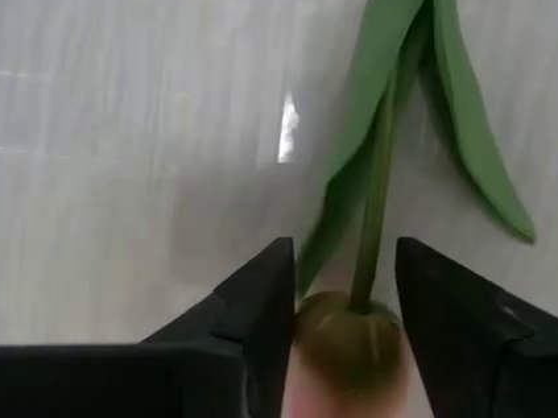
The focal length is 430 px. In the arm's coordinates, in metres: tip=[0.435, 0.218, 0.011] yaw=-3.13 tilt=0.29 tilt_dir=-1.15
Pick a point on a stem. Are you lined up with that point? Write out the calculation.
Stem: at (375, 194)
Spot straight below the gripper: (346, 253)
Gap right in the picture ≈ 0.007 m
Gap up in the picture ≈ 0.018 m
Picture right, in the arm's axes = (cos(yaw), sin(yaw)) = (cos(-3.13), sin(-3.13)) = (-1.000, -0.012)
Picture up, in the arm's axes = (-sin(yaw), cos(yaw)) = (0.012, -1.000)
Move = gap right * picture right + gap up * picture up = 0.007 * (-1.000, -0.012) + 0.018 * (0.012, -1.000) = (-0.007, -0.018) m
Goal = tip + move = (0.435, 0.218) + (-0.007, -0.018) = (0.428, 0.200) m
Distance to move = sqrt((-0.007)^2 + (-0.018)^2) = 0.019 m
Lined up (within 0.02 m)? 0.019 < 0.02, so yes
